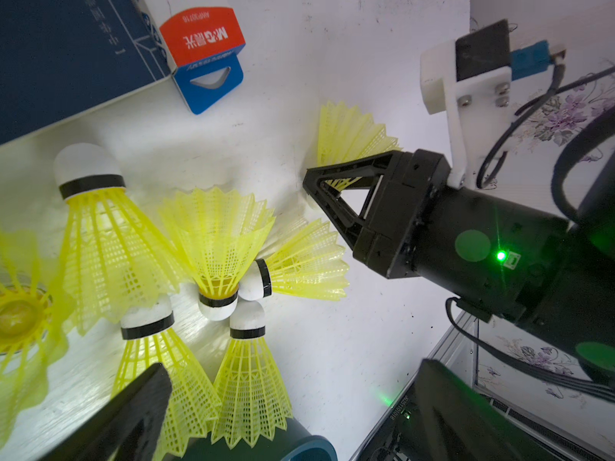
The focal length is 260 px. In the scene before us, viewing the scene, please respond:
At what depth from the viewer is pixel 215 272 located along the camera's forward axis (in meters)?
0.148

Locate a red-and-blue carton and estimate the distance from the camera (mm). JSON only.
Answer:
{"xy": [204, 47], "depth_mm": 141}

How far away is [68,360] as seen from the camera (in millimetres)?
138

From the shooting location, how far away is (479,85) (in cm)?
15.2

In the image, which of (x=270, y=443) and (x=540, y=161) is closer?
(x=270, y=443)

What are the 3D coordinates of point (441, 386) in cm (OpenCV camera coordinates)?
(4.3, 4.8, 8.6)

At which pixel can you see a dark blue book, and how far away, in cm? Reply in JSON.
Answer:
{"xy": [11, 59], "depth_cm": 10.3}

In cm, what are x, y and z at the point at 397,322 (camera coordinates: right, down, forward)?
(12.5, 12.0, 37.0)

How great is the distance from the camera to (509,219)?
13.9 centimetres

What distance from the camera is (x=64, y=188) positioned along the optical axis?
111 mm

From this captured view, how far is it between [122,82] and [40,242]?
0.283ft

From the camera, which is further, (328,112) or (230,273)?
(328,112)

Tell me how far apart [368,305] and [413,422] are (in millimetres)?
216

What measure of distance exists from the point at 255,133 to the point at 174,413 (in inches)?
6.65

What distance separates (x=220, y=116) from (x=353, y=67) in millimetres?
142

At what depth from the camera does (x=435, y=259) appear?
15.5cm

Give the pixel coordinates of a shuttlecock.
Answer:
(351, 131)

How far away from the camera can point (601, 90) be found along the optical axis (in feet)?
1.187

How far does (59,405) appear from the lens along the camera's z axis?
13.9 cm

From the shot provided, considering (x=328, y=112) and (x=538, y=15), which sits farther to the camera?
(x=538, y=15)
